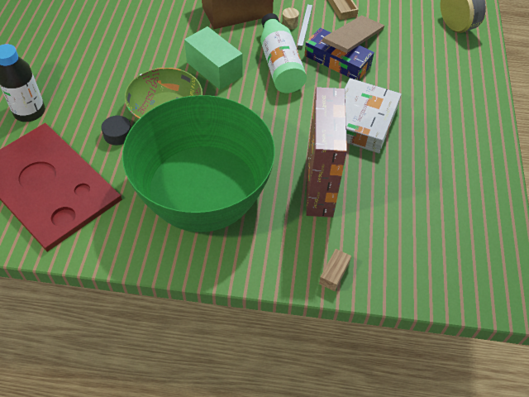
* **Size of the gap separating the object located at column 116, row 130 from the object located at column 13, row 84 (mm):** 107
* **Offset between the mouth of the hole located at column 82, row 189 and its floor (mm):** 5
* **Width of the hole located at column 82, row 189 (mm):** 22
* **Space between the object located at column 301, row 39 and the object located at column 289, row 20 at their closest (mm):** 9
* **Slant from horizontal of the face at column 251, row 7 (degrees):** 90
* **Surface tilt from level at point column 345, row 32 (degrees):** 17
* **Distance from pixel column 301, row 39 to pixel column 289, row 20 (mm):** 42
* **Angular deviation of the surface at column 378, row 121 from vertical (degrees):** 90
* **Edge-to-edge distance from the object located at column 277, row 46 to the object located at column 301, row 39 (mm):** 17
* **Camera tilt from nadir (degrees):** 36
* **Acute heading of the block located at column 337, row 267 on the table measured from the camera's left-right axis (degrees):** 62
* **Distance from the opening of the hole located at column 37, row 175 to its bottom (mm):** 4
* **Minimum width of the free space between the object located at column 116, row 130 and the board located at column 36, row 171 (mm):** 48
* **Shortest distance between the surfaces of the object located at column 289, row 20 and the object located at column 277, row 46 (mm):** 16
